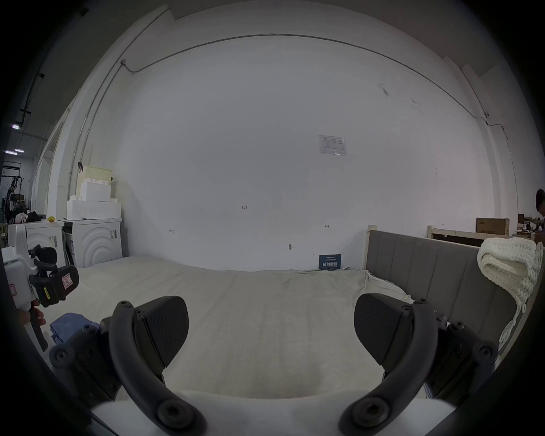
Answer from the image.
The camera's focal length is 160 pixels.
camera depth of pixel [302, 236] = 1.17 m
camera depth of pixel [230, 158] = 1.17 m
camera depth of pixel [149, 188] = 1.19 m
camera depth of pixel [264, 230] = 1.17 m
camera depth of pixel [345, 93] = 1.12 m
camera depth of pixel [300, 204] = 1.16 m
